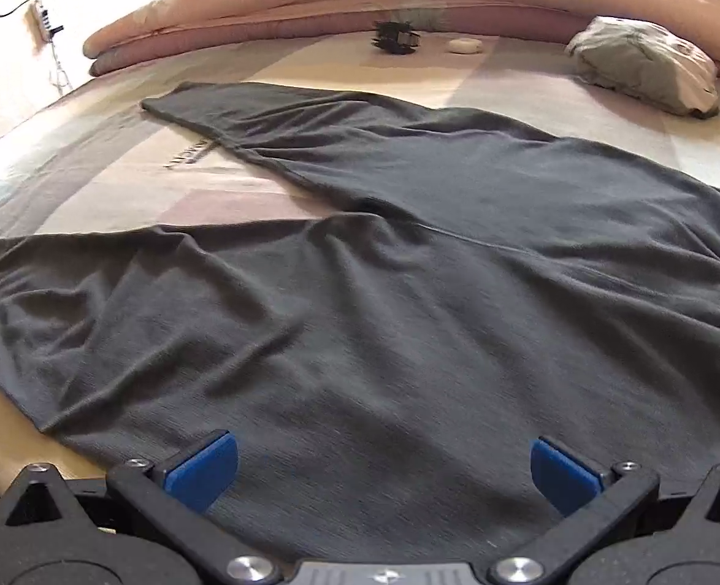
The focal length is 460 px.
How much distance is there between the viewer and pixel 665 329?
188mm

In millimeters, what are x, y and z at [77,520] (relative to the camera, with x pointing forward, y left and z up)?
(62, 51, -39)

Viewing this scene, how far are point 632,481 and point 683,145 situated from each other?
17.32 inches

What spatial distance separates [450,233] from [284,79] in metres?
0.47

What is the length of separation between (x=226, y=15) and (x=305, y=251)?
37.24 inches

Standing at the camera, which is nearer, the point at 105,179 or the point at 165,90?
the point at 105,179

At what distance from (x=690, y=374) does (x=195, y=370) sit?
24.4 centimetres

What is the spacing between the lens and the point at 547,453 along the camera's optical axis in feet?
0.36

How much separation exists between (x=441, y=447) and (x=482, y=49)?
69.3 cm

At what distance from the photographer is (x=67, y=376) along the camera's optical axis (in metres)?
0.23

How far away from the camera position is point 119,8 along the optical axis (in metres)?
1.68

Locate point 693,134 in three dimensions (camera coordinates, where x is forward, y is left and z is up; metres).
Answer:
(0.384, -0.362, 0.186)

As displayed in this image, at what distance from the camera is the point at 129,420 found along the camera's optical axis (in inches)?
7.87

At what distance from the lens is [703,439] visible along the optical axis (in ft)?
0.49

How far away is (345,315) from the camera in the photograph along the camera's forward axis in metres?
0.23

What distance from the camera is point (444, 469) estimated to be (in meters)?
0.16

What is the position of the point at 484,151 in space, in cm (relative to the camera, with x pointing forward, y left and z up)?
(35.7, -10.2, 11.9)

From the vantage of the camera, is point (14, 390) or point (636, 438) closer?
point (636, 438)

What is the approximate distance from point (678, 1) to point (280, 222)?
77.1cm

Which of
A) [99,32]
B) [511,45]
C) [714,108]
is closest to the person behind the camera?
[714,108]

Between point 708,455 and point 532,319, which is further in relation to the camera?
point 532,319

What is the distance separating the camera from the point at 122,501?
7.4 centimetres

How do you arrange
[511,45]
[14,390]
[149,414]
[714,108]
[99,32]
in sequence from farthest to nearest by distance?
[99,32], [511,45], [714,108], [14,390], [149,414]
